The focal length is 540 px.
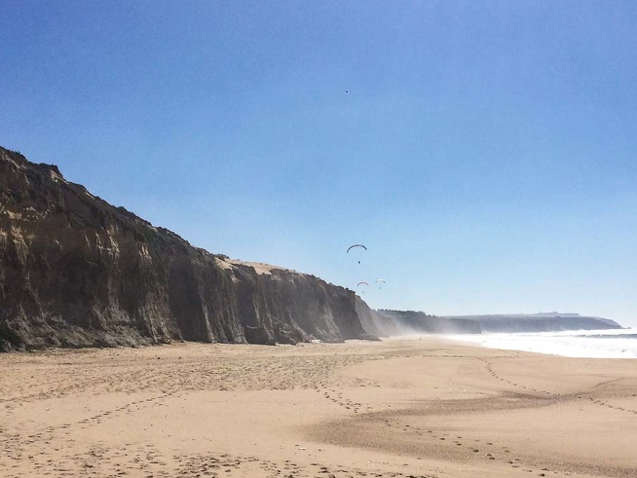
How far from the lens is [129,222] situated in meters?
35.2

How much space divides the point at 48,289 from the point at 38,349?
3613mm

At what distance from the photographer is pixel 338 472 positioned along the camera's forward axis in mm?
6990

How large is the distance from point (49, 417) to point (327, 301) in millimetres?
67841

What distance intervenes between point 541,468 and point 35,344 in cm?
2212

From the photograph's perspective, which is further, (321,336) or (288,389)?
(321,336)

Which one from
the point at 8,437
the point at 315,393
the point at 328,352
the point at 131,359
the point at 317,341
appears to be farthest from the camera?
the point at 317,341

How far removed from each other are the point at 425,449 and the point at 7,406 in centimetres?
873

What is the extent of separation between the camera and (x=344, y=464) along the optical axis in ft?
24.6

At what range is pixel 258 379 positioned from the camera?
1787 cm

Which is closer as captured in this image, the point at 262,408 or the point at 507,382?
the point at 262,408

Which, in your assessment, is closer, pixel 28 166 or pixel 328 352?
pixel 28 166

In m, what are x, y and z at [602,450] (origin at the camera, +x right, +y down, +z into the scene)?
(4.61, 3.44, 8.64)

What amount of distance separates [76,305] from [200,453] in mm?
21863

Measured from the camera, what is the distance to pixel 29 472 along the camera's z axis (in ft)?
21.8

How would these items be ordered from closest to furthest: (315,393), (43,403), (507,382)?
(43,403)
(315,393)
(507,382)

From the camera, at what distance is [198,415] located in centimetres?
1136

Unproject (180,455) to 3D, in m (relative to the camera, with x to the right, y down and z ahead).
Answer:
(-1.98, 3.12, 7.81)

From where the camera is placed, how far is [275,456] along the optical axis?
793cm

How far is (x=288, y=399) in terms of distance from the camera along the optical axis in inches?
539

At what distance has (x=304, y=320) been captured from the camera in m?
68.2

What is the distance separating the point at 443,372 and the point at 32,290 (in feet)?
61.1

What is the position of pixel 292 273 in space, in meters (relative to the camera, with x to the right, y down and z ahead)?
(-3.42, 4.58, 72.18)
